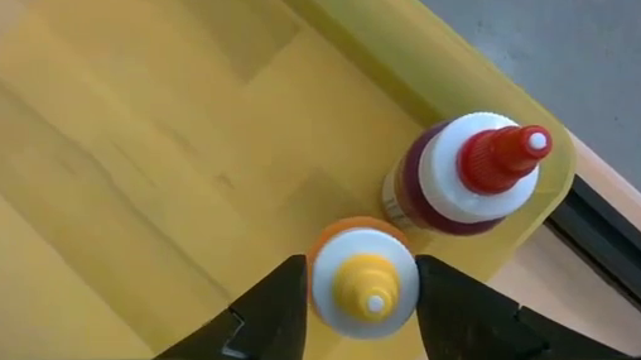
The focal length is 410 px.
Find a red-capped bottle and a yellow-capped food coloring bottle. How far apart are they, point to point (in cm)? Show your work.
Red-capped bottle: at (471, 178), depth ≈ 10.2 cm
Yellow-capped food coloring bottle: at (362, 279), depth ≈ 9.3 cm
Gap in the image plane ≈ 3.6 cm
Depth gap = 10.2 - 9.3 = 0.9 cm
Straight-line distance = √(gap in the image plane² + depth gap²) = √(3.6² + 0.9²) = 3.7 cm
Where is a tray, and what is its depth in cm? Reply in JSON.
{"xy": [117, 172], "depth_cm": 20.4}
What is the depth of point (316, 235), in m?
0.20
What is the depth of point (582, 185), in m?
0.18
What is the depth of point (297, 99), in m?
0.20
